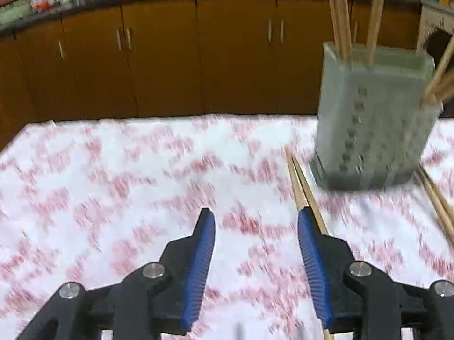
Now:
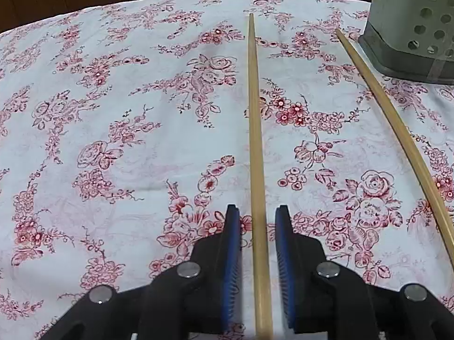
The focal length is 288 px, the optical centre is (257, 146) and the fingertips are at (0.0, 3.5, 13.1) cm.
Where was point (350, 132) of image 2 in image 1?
[287, 238]
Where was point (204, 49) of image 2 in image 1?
[194, 176]
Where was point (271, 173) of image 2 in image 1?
[233, 265]
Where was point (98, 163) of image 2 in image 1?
[127, 255]
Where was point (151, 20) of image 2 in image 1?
[156, 144]
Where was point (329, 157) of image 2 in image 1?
[270, 254]
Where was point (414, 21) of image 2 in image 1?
[340, 152]
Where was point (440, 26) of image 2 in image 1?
[363, 152]
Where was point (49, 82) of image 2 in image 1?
[82, 188]
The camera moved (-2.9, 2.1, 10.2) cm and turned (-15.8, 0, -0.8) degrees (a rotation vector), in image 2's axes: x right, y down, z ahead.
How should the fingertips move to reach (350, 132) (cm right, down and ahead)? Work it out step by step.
Match in image 1: (287, 238)
Lens distortion: small
With the camera's turn undone = (287, 238) rotated by (15.8, 0, 0.8) degrees = (285, 156)
Shift in x = 285 − 350 = -65 px
Pixels from centre = 285 − 257 = 28 px
Depth = (focal length × move right − pixels from centre × move ahead) ÷ shift = (288 × (-2.9) − 28 × 10.2) ÷ (-65) = (-835.2 − 285.6) ÷ (-65) = -1120.8 ÷ (-65) = 17.2 cm
Right of the camera ≈ 5.8 cm
Down from the camera ≈ -0.9 cm
Offset = (right, down, depth) − fingertips = (5.8, -0.9, 17.2) − (0.0, 3.5, 13.1) = (5.8, -4.4, 4.1) cm
Between the fingers? no
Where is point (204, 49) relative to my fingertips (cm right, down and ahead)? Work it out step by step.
Match in image 1: (194, 176)
Lens distortion: too large to triangulate
Depth ≈ 22.0 cm
Right of the camera ≈ -4.3 cm
Down from the camera ≈ -7.9 cm
Offset = (right, down, depth) − fingertips = (-4.3, -7.9, 22.0) − (0.0, 3.5, 13.1) = (-4.3, -11.4, 8.9) cm
Between the fingers? no
